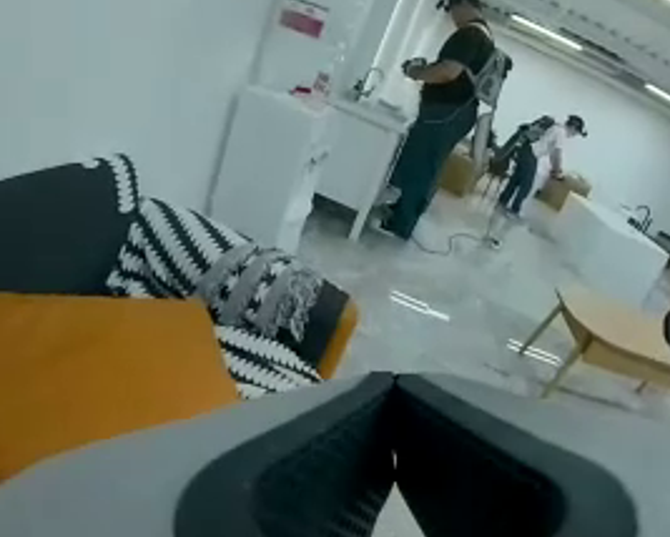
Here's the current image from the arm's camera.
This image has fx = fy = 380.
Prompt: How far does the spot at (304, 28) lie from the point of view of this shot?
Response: Around 104.5 centimetres.

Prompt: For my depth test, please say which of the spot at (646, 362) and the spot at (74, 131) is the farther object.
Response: Farther: the spot at (646, 362)

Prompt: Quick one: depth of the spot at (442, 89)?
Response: Close to 224.7 centimetres.

